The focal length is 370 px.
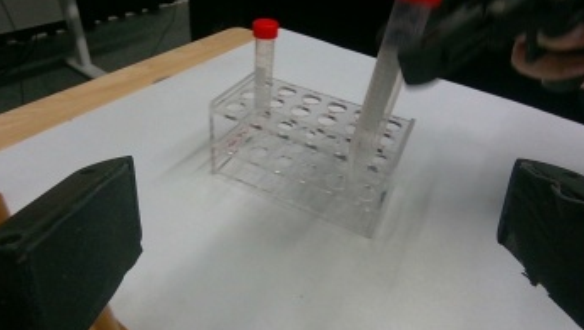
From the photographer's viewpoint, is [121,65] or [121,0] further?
[121,0]

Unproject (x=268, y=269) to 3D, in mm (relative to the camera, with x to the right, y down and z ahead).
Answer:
(-17, 76, 267)

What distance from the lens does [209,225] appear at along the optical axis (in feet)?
0.959

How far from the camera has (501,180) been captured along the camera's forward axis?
0.374 meters

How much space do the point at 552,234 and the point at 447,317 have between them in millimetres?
207

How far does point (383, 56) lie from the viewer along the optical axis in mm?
182

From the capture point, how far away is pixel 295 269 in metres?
0.269

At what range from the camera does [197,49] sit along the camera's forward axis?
1.964ft

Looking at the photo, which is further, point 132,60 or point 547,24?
point 132,60

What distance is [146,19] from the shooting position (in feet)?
7.715

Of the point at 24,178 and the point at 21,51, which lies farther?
the point at 21,51

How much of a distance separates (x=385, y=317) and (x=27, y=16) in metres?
1.790

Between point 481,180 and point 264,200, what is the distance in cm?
22.0

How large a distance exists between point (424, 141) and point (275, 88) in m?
0.188

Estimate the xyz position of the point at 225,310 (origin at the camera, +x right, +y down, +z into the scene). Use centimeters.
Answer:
(-4.3, 9.5, 23.9)

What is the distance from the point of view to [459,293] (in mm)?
267

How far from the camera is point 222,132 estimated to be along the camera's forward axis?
0.988 feet
